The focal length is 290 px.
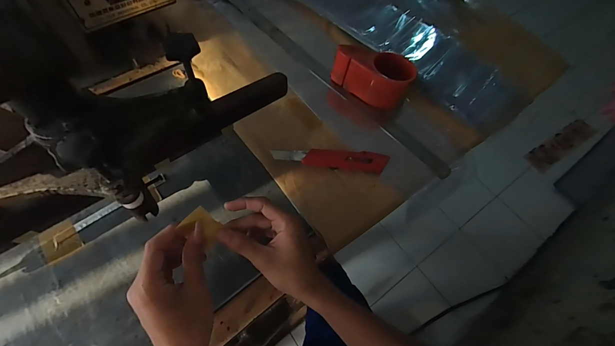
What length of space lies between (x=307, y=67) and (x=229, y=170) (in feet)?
0.834

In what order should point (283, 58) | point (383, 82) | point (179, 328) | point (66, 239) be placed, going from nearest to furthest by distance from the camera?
point (179, 328)
point (66, 239)
point (383, 82)
point (283, 58)

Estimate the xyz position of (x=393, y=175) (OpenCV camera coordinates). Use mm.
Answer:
(132, 4, 436)

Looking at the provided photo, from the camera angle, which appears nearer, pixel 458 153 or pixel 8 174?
pixel 8 174

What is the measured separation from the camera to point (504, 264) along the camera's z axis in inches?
50.62

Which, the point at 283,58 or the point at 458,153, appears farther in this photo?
the point at 283,58

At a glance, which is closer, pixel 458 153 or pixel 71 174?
pixel 71 174

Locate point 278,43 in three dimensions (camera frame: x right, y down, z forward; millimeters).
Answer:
(-57, -256, 565)

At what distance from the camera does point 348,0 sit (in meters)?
0.614

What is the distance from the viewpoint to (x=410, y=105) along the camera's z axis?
1.643 ft

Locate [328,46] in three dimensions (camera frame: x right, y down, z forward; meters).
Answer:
(0.041, -0.244, 0.552)

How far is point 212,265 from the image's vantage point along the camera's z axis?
1.185 feet

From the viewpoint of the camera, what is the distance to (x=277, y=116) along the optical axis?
47.7 centimetres

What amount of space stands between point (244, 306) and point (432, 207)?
1219mm

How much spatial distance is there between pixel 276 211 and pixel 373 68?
0.959 feet

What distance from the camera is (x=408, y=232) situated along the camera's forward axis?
129.1cm

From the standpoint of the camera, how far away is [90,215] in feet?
1.247

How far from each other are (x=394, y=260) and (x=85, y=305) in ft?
3.719

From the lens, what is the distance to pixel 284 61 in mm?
545

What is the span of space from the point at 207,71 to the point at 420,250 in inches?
45.00

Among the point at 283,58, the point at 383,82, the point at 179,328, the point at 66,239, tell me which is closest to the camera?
the point at 179,328

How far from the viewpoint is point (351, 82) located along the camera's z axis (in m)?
0.494

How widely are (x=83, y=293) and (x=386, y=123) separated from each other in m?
0.484
